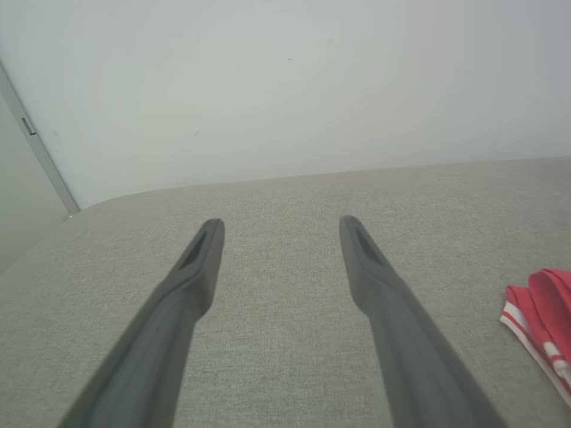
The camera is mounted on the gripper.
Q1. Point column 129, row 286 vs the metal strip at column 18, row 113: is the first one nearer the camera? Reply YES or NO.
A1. YES

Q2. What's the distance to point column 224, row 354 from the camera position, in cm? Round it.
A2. Looks like 21 centimetres.

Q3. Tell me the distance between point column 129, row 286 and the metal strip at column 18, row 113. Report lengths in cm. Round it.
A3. That's roughly 57 centimetres.

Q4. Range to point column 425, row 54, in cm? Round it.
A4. It's about 51 centimetres away.

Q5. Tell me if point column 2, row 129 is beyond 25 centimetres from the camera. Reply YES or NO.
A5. YES

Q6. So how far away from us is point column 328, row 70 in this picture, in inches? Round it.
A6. Close to 21 inches.

